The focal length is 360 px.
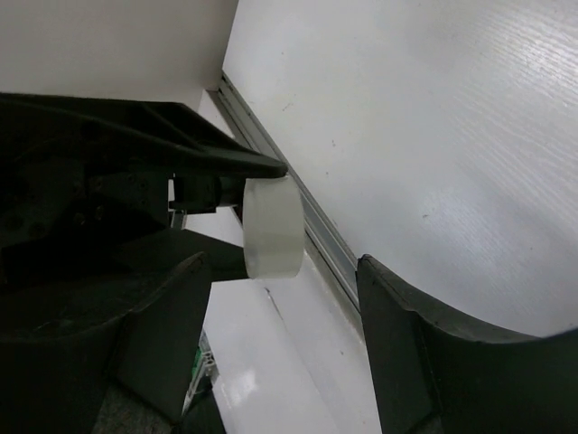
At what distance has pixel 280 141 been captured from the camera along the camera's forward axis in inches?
22.46

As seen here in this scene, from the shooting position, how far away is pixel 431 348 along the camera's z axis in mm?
66

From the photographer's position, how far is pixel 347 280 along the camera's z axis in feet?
1.513

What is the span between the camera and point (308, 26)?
1.612ft

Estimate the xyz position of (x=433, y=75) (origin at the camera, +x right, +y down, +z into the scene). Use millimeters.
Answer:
(131, -133, 339)

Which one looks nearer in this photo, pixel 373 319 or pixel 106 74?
pixel 373 319

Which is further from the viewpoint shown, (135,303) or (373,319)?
(373,319)

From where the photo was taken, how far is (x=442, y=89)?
33.1 cm

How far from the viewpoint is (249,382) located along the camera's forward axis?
0.721 m

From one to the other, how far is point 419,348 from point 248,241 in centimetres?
9.5

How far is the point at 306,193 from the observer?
1.711 ft

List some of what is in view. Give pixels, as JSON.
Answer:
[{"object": "ring", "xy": [271, 227]}]

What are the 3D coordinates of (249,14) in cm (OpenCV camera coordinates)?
(-8.4, -35.5, 62.6)

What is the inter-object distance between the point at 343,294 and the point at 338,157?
180 millimetres

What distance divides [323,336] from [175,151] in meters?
0.414

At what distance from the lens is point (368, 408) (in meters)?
0.435

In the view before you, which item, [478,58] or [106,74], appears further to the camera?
[106,74]

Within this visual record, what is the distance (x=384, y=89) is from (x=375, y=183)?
4.09 inches
